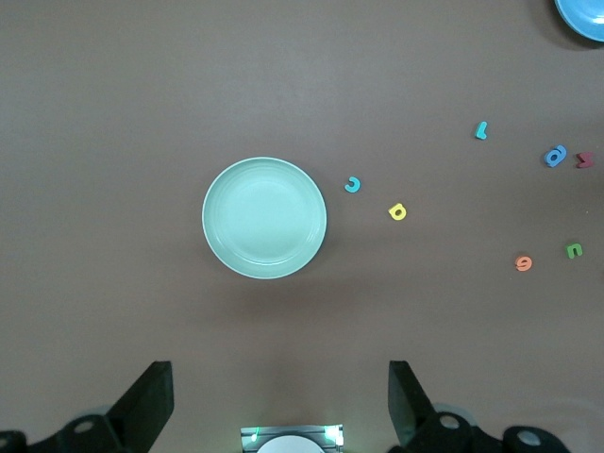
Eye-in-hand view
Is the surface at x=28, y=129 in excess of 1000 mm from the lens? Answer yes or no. No.
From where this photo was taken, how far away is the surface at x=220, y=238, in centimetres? 59.5
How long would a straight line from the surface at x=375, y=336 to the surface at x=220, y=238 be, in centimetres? 32.4
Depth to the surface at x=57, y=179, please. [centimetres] 58.9
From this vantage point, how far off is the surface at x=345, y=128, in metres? 0.578
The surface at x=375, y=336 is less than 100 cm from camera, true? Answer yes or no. Yes.
